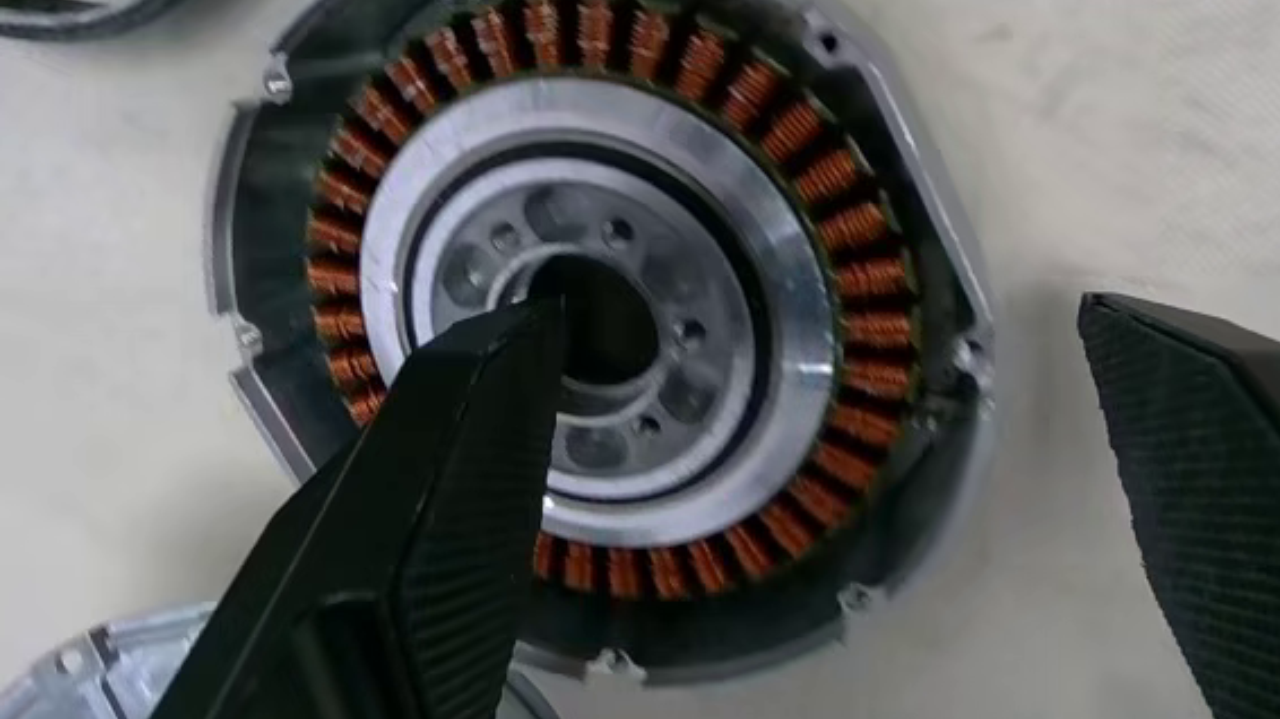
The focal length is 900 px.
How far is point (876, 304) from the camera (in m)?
0.101
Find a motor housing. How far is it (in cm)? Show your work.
Pixel: (600, 297)
Endpoints: (295, 23), (936, 535)
Size in the image = √((936 - 295)² + (535 - 23)²) = 820 px
Real size ≈ 9.6 cm
Depth = focal length × real size / size in the image = 900 × 9.6 / 820 = 10.5 cm
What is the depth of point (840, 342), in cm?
10.1
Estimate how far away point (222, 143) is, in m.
0.109
